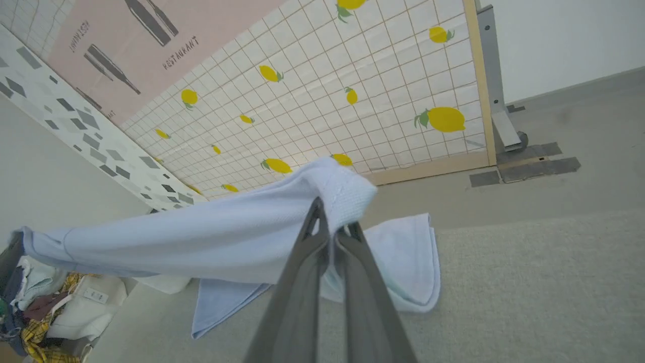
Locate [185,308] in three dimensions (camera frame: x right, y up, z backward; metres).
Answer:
(-0.229, -0.214, -0.407)

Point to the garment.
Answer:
[176, 242]

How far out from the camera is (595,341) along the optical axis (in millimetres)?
158

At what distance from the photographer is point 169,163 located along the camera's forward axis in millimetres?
1127

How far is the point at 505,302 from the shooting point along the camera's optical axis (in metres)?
0.203

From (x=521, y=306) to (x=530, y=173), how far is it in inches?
22.18

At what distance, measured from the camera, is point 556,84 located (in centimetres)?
67.7

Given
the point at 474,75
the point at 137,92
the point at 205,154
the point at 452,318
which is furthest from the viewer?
the point at 205,154

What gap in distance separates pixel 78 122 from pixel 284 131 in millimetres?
995

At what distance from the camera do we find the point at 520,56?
651 millimetres

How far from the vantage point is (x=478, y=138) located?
66.1 centimetres

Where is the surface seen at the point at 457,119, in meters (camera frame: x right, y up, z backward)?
(0.346, 0.155, -0.635)

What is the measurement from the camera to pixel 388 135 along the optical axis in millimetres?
727

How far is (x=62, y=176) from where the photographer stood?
122.9 centimetres

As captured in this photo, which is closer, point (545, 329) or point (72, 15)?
point (545, 329)

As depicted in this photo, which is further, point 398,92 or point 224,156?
point 224,156

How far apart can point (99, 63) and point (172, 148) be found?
1.210 ft

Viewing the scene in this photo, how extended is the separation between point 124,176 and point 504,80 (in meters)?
1.739
